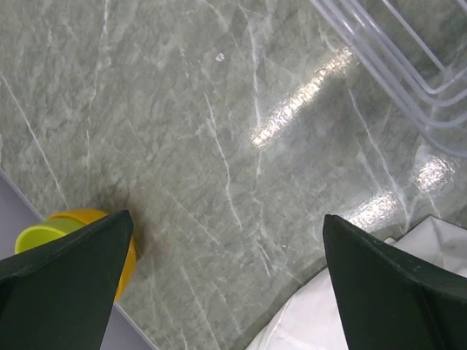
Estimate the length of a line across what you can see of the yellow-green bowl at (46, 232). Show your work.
Physical size ≈ 6.8 cm
Opposite edges: (14, 244), (76, 219)
Size in pixels = √((76 - 14)² + (244 - 219)²) = 67 px
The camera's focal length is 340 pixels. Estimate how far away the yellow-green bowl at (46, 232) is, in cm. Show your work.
Depth = focal length × physical size / size in pixels = 340 × 6.8 / 67 = 34.5 cm
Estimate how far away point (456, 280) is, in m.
0.08
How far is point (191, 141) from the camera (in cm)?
32.5
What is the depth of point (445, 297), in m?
0.06
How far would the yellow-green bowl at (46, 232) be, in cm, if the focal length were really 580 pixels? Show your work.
Depth = focal length × physical size / size in pixels = 580 × 6.8 / 67 = 58.9 cm
